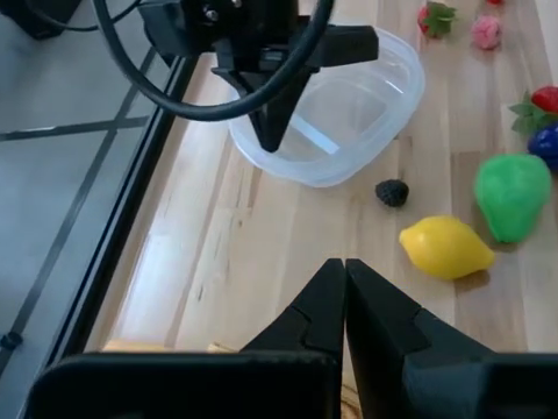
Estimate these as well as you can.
After a vertical flip of this frame, where would the green fruit at pixel x=513, y=180 appear: right or left?
right

Would the black berry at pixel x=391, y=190 survive a crop that discards the right half of the image?
no

Moving the black berry only sideways to close the gap with the green fruit at pixel x=513, y=180, does it go right or left?
right

With y measured upward from the image's bottom edge, which of the strawberry at pixel x=551, y=99 or the green fruit at pixel x=513, y=180 comes first when sorting by y descending?
the strawberry

